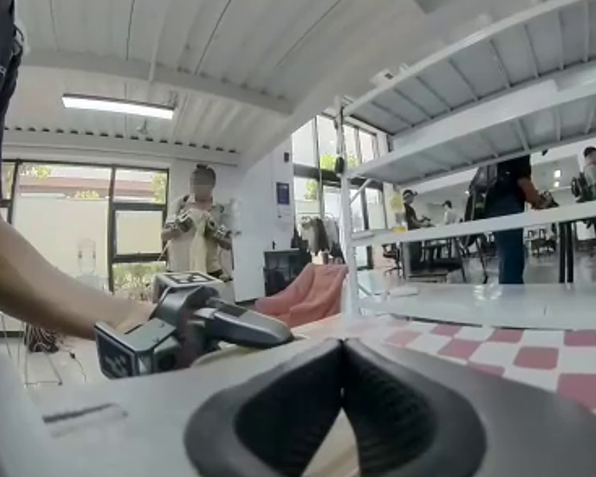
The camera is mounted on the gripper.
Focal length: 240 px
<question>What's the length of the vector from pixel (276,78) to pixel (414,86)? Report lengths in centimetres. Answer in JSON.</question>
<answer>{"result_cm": 199.0}</answer>
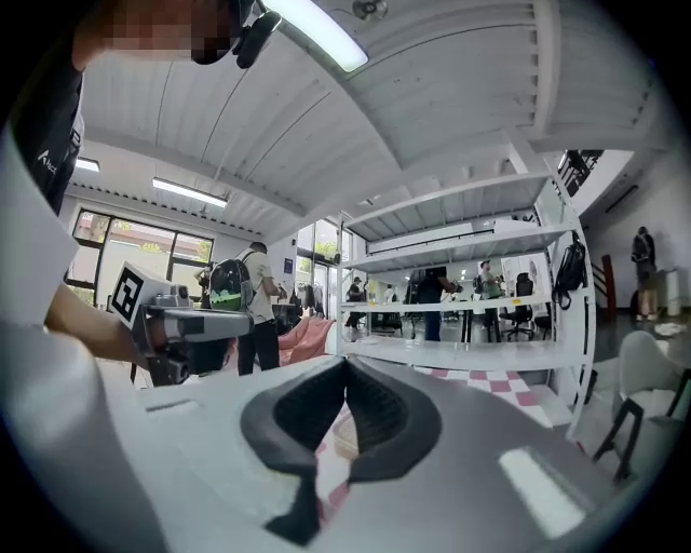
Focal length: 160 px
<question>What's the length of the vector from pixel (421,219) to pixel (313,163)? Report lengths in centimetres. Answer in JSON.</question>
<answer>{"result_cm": 172.5}</answer>
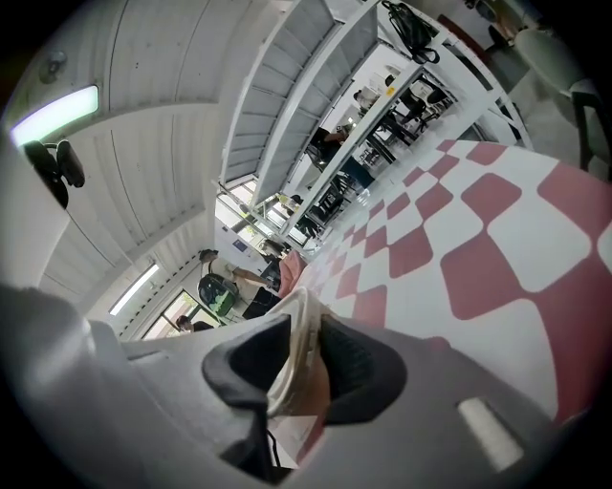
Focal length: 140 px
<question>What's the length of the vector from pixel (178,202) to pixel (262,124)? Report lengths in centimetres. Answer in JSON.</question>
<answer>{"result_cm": 215.1}</answer>
